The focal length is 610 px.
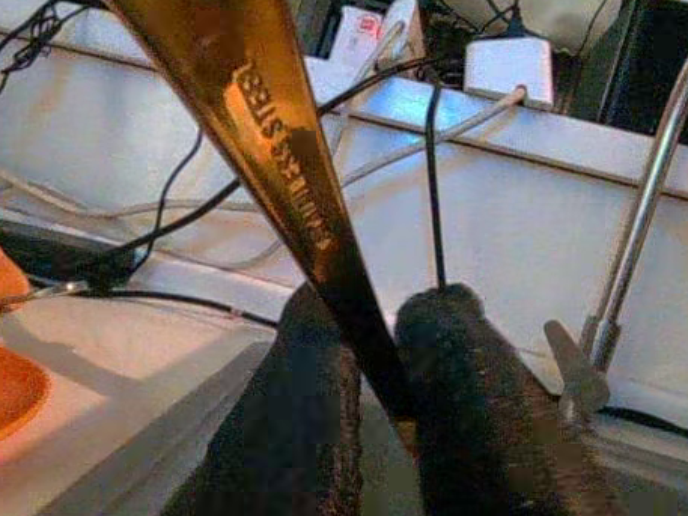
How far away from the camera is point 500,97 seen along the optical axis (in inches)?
18.79

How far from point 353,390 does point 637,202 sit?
448 mm

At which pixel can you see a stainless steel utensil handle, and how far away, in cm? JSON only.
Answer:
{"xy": [250, 81], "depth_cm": 6.0}

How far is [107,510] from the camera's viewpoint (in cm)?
23.1

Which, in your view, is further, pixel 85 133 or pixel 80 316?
pixel 85 133

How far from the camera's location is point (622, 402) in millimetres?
526

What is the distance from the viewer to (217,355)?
1.467 ft

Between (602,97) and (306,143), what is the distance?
593 mm

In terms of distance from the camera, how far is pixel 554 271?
518 mm

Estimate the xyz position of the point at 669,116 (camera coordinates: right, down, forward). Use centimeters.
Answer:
(23.9, -10.4, 44.2)

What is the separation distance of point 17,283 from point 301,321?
10.61 inches

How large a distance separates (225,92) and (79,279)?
0.504 m

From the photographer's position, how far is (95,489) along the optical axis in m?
0.245

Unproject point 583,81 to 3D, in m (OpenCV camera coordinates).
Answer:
(0.267, -0.196, 0.673)

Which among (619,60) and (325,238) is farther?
(619,60)

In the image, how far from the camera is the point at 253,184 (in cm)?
6.5

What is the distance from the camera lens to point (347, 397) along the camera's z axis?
0.072 metres

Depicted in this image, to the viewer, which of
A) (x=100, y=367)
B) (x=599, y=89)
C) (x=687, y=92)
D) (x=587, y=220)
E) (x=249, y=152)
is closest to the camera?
(x=249, y=152)
